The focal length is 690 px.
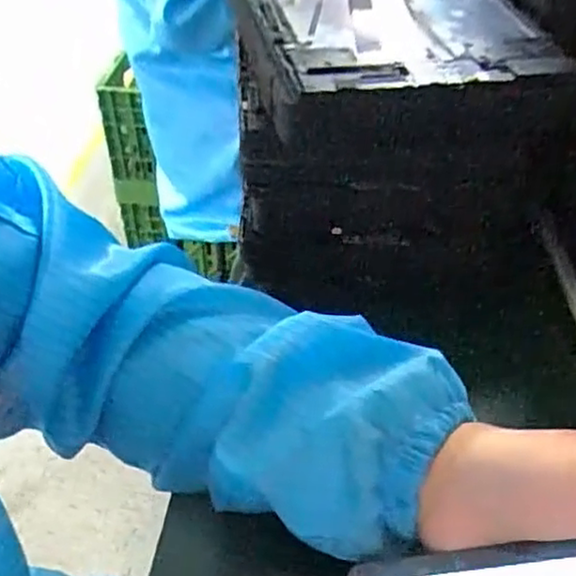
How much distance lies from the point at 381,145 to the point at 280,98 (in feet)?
0.18

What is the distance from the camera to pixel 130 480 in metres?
1.15

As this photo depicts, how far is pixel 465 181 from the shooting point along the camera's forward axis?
1.231 ft

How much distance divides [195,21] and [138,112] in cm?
50.8

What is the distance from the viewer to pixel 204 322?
0.30m

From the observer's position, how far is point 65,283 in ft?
0.94

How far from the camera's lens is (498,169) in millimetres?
371

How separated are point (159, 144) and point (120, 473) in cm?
55.3

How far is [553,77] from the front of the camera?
34.2cm

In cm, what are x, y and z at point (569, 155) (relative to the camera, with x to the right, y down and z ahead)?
(14.5, -6.6, 36.4)

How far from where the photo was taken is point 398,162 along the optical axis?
0.37m

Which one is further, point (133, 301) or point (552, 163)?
point (552, 163)

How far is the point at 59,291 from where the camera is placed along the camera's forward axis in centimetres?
28.5

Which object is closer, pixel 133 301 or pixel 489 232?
pixel 133 301

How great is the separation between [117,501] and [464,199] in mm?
943

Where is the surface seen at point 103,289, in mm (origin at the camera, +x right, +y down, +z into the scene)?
(-78, 2, 294)

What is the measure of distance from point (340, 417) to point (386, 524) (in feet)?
0.16

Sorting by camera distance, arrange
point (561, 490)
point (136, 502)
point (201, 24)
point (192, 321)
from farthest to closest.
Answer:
point (136, 502), point (201, 24), point (192, 321), point (561, 490)

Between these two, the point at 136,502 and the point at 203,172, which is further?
the point at 136,502

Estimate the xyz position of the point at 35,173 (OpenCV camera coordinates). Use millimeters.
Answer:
(-115, -50, 323)

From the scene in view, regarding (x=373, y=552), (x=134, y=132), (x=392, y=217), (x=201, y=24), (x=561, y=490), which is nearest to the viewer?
(x=561, y=490)

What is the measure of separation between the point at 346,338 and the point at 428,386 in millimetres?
39

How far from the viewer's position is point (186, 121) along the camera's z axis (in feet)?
3.08
